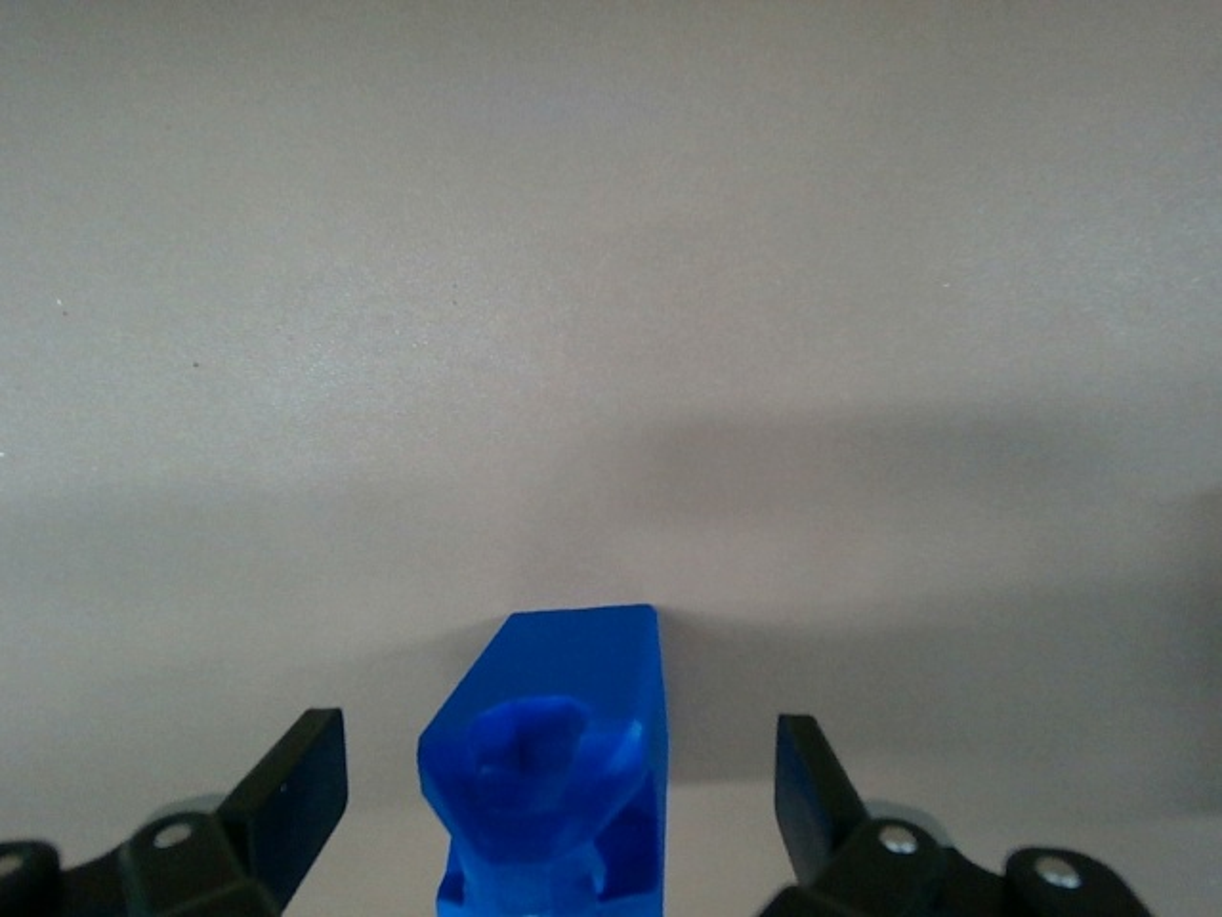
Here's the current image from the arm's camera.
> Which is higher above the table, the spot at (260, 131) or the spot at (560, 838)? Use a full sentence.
The one that's higher is the spot at (560, 838).
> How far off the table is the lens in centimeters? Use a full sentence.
The camera is 21.5 centimetres above the table.
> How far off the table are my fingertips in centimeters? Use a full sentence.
To bring its tips level with the table, the hand must descend 6.8 centimetres.
